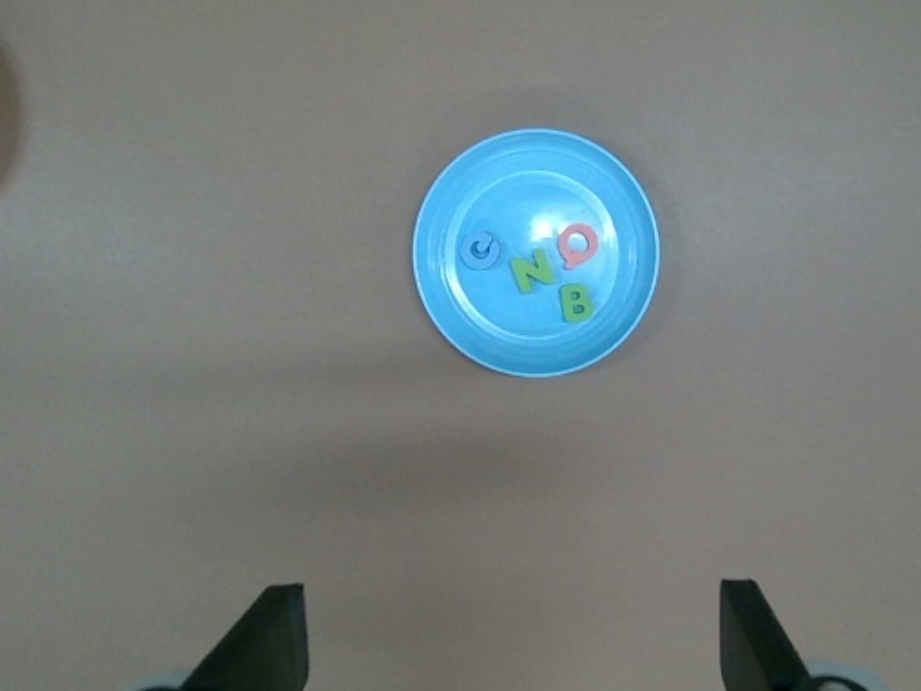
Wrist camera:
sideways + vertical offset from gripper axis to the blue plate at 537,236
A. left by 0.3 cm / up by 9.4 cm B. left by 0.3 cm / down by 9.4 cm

A. left by 0.3 cm / up by 9.4 cm

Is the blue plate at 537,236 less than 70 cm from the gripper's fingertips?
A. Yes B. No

A. Yes

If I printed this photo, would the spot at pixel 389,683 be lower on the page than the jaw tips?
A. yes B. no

A. yes

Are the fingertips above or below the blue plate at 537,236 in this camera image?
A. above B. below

B. below

